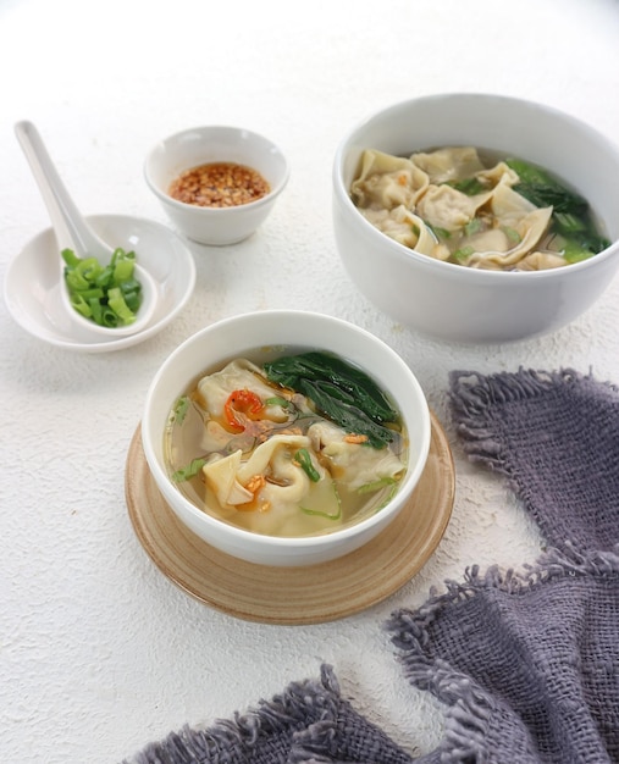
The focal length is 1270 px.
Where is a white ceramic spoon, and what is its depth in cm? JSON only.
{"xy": [78, 233], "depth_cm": 67.4}
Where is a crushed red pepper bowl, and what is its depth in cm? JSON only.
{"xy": [239, 169], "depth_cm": 72.2}
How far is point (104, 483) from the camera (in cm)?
58.5
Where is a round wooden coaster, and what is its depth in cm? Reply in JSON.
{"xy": [296, 583], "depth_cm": 53.0}
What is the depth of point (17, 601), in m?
0.55
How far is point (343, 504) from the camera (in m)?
0.55
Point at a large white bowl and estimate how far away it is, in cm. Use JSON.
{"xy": [288, 339], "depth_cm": 58.2}
